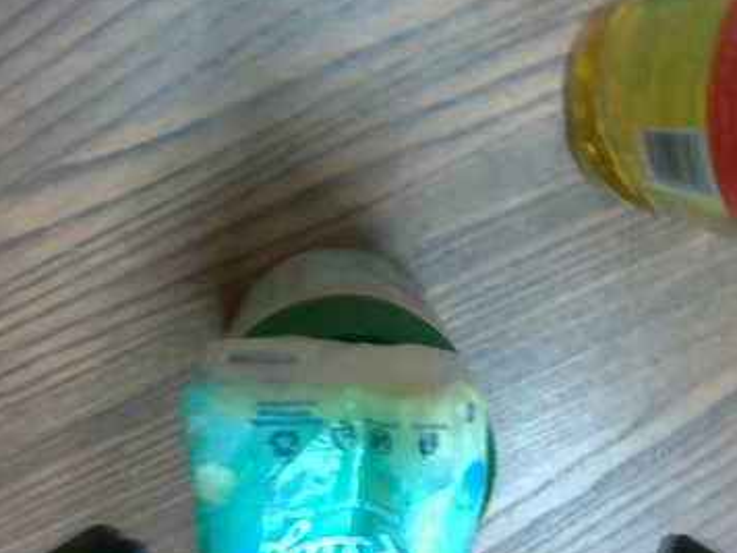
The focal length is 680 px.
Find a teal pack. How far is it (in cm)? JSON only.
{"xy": [336, 427], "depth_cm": 11.6}
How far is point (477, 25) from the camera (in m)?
0.197
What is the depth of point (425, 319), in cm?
15.9
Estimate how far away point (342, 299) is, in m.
0.152
